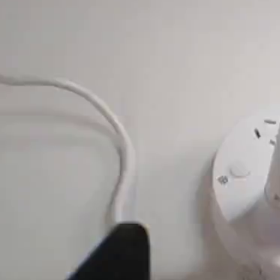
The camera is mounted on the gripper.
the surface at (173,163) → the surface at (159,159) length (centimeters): 1.1
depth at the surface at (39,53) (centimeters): 56.2
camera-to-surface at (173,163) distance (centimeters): 47.9
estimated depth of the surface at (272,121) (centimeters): 45.8
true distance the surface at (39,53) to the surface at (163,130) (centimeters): 13.3
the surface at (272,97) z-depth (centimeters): 51.3
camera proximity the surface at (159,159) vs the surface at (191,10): surface at (159,159)
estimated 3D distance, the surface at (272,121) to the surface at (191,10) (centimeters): 16.9
